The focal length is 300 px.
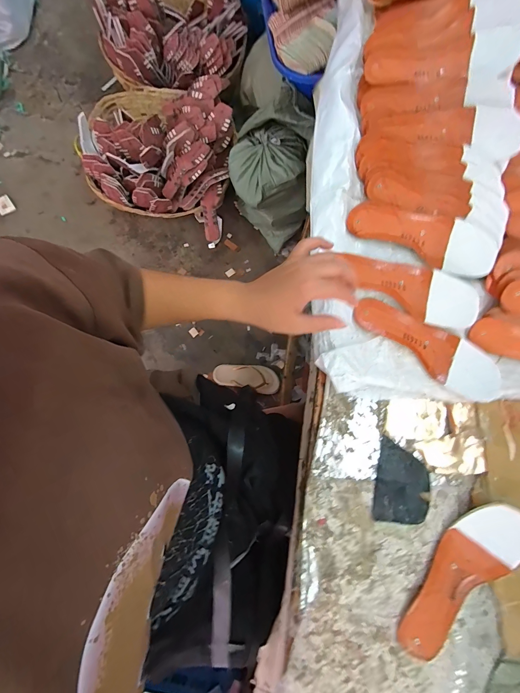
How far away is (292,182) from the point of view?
1.00 m

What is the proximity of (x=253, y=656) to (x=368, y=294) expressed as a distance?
58.3 centimetres

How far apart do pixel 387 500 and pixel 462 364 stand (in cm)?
23.2

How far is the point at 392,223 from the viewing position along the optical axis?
19.67 inches

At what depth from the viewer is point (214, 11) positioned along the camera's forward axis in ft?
3.98

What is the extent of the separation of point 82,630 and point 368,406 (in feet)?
1.30

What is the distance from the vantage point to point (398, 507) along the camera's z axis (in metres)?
0.42

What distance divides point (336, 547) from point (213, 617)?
204 millimetres

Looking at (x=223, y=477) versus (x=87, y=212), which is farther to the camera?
(x=87, y=212)

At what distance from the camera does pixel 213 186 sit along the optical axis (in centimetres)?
111.4

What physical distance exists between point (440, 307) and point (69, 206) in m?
1.59

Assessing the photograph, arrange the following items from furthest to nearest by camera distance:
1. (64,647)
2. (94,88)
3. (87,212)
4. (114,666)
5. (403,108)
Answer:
(94,88)
(87,212)
(403,108)
(114,666)
(64,647)

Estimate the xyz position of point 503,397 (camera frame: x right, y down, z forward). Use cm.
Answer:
(36.3, 7.6, 44.8)

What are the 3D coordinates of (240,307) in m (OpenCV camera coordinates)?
(-0.022, -0.046, 0.352)

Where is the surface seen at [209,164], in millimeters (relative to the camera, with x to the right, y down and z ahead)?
(-196, -700, 1158)

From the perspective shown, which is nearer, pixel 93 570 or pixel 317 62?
pixel 93 570

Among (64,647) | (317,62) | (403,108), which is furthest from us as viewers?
(317,62)

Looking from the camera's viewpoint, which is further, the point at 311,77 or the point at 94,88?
the point at 94,88

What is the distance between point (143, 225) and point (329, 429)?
49.12 inches

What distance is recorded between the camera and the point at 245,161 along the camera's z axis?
1030 mm

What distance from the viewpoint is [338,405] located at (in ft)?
1.49

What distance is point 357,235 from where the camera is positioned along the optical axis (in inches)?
19.88

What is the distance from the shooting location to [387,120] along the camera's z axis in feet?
1.69
